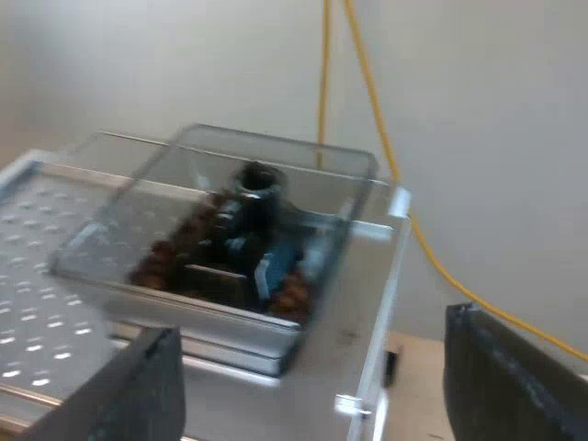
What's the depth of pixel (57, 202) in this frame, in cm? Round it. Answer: 41 cm
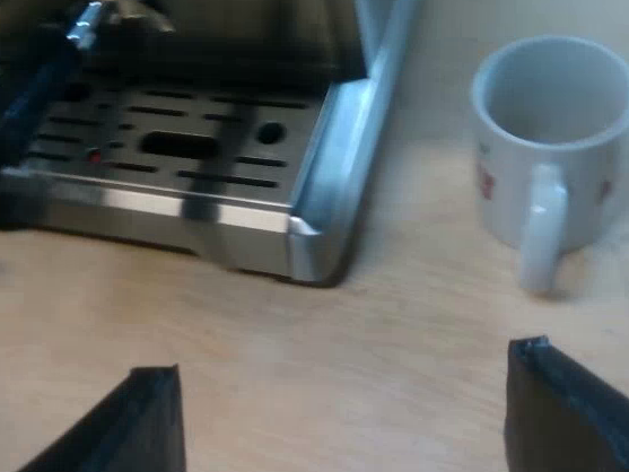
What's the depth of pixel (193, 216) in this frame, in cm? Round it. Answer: 40 cm
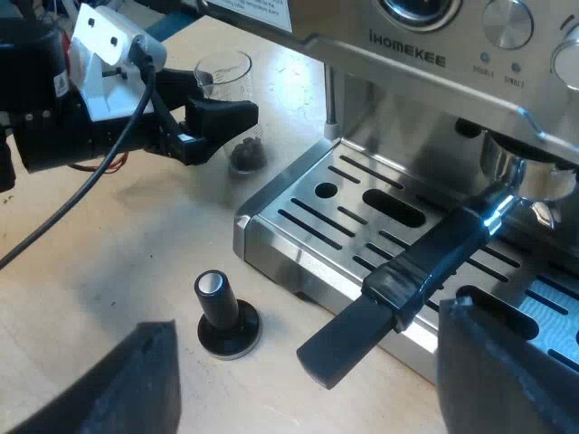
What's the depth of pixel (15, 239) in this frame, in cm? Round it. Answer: 54 cm
